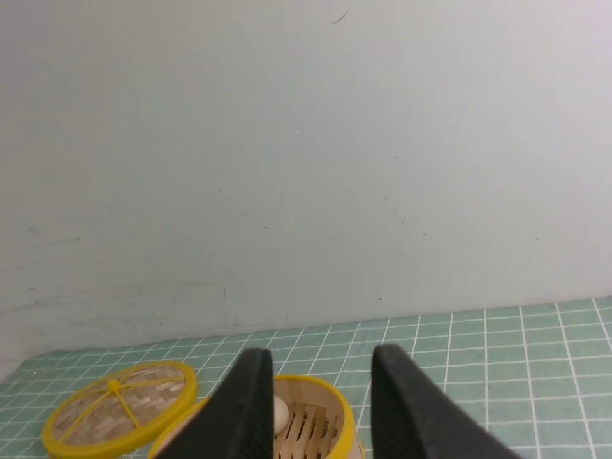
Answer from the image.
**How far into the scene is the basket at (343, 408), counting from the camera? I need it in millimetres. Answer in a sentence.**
The camera sees the basket at (343, 408) at a depth of 600 mm.

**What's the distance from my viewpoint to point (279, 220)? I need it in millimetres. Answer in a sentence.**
Point (279, 220) appears at a camera distance of 900 mm.

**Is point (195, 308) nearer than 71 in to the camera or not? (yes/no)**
yes

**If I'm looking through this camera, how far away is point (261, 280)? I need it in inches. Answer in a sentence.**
Relative to the camera, point (261, 280) sits at a depth of 37.5 in.

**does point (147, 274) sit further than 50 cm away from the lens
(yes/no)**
yes

